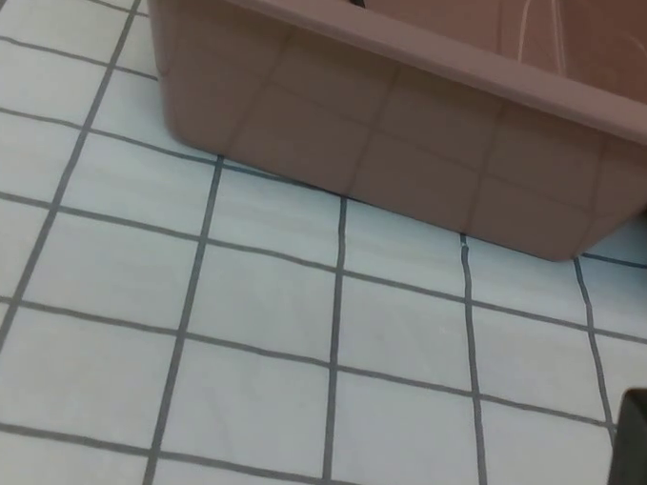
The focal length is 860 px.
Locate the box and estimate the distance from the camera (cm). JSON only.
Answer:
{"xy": [397, 131], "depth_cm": 27.9}

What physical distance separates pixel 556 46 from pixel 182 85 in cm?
23.8

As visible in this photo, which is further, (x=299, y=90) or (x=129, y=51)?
(x=129, y=51)

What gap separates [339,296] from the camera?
0.940 feet

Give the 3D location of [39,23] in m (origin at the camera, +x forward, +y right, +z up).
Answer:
(0.339, -0.110, 0.085)

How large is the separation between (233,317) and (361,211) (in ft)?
0.244

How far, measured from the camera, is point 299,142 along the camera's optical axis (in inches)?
11.61

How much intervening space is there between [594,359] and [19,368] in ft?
0.622

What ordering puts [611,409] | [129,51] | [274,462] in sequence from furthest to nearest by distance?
1. [129,51]
2. [611,409]
3. [274,462]

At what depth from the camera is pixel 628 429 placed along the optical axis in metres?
0.109

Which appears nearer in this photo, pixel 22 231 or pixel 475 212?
pixel 22 231

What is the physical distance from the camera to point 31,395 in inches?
9.09

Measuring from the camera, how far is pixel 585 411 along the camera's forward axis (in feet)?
0.932

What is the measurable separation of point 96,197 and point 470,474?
14.8 centimetres

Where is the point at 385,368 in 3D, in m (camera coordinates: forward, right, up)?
(0.272, 0.020, -0.040)

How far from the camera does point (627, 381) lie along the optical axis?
0.299 meters

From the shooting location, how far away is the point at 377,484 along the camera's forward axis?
0.243 meters

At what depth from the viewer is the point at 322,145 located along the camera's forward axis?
0.293m
